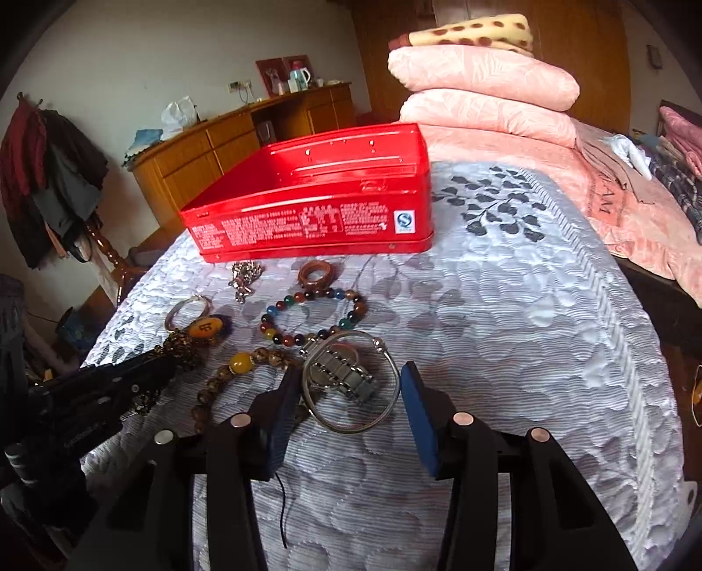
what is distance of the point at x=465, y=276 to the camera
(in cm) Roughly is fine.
It's 19 centimeters away.
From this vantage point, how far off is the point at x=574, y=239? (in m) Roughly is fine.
0.19 meters.
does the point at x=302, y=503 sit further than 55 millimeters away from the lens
yes
